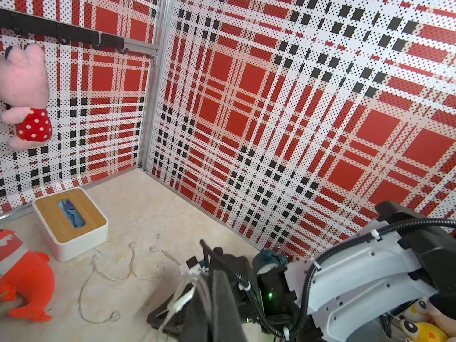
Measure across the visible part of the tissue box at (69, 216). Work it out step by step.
Physical size ≈ 18.2 cm
Edge pixels: (57, 192), (87, 250)
Apparent size = √((87 − 57)² + (250 − 192)²) = 65 px
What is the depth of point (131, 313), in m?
0.456
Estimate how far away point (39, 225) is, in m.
0.551
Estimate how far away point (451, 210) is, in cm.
51.0
